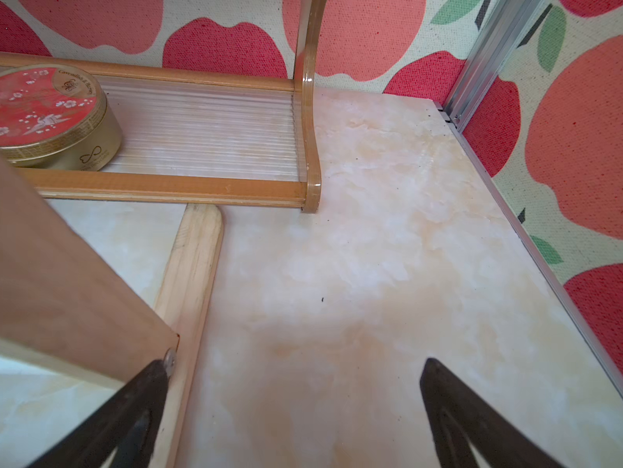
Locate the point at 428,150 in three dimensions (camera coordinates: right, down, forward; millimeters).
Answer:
(138, -93, 323)

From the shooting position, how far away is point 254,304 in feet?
0.57

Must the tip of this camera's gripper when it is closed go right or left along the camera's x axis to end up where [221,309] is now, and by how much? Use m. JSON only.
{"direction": "left", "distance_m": 0.052}

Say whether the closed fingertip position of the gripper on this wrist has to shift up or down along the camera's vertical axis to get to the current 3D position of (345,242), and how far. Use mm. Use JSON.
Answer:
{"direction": "up", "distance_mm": 41}

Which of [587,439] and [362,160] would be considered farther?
[362,160]

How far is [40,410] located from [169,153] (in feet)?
0.63

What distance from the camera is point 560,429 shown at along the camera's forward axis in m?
0.17

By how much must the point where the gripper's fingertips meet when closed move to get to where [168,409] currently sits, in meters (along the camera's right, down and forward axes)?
(-0.066, 0.035, 0.034)

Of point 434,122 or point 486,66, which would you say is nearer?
point 434,122

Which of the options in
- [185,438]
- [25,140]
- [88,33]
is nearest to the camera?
[185,438]

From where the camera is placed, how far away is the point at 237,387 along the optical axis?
0.14 meters

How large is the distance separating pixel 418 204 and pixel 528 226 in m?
0.19

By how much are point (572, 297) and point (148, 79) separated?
52.4cm

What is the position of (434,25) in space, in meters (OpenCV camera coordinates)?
(0.167, -0.267, 0.366)

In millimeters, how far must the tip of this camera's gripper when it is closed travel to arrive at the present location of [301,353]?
70

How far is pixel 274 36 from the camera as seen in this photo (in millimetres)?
344

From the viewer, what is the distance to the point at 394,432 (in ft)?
0.50

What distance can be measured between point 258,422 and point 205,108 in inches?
11.37

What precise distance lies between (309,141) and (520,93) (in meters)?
0.33

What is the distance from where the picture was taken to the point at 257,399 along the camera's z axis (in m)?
0.14

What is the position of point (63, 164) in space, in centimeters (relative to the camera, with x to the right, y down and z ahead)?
(-19.0, -4.9, 18.4)

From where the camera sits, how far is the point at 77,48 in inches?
12.87

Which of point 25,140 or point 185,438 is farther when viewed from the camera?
point 25,140

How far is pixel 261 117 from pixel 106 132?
15.4 cm

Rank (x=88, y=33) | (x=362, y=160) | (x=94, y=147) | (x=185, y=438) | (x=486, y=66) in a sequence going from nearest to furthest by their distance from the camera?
(x=185, y=438) → (x=94, y=147) → (x=362, y=160) → (x=88, y=33) → (x=486, y=66)

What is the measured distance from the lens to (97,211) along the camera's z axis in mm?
193

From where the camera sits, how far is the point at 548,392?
0.603ft
